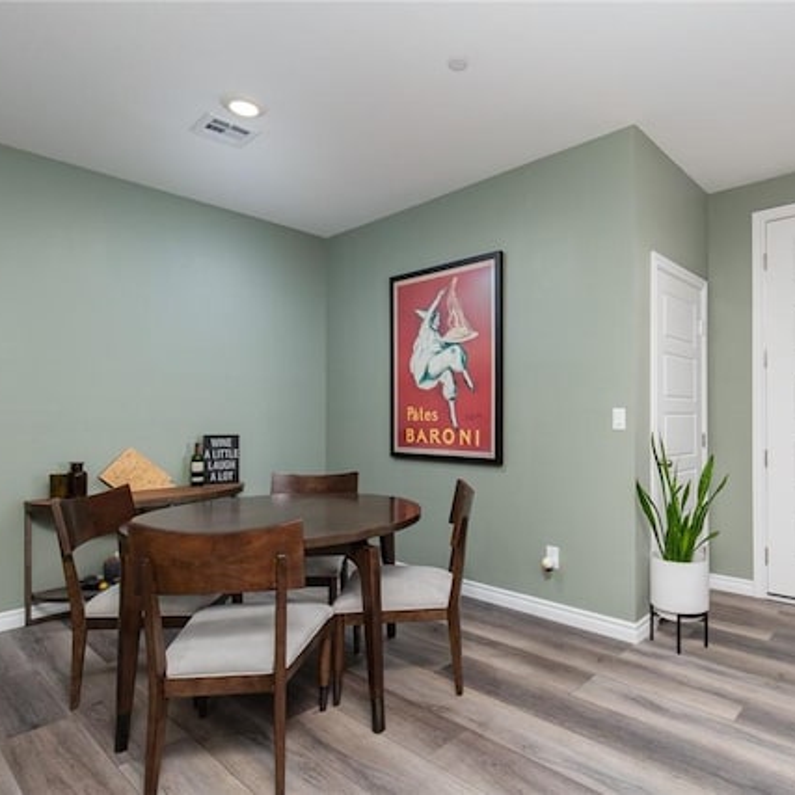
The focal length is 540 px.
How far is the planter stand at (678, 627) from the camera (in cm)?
272.7
